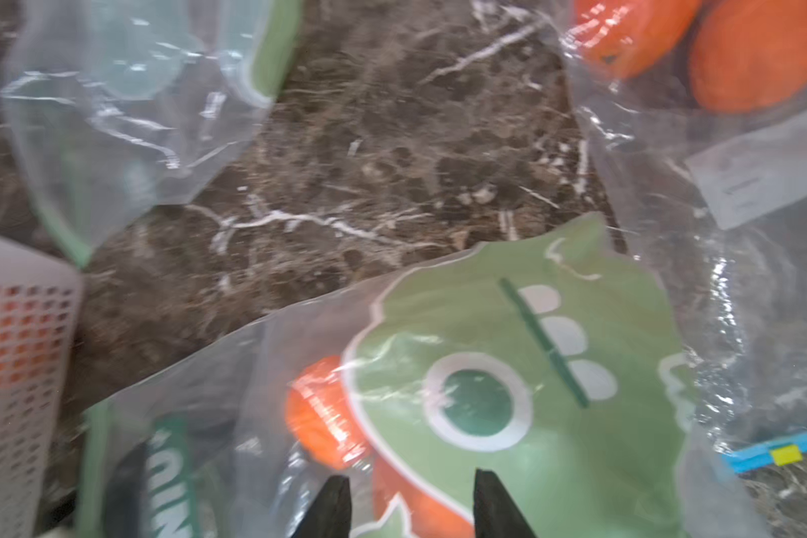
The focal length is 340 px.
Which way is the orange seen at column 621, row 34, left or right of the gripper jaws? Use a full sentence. From the hand's current position, the orange seen at column 621, row 34 is to the right.
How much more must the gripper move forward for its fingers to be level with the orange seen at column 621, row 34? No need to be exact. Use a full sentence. Along the tool axis, the orange seen at column 621, row 34 sits beyond the tool tip by 17 cm.
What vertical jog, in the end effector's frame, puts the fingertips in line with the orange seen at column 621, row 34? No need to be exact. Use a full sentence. The up/down offset of the orange seen at column 621, row 34 from the tool axis, in the tool frame, is 13 cm up.
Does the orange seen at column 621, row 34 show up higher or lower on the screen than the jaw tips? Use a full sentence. In the 2D image, the orange seen at column 621, row 34 appears higher than the jaw tips.
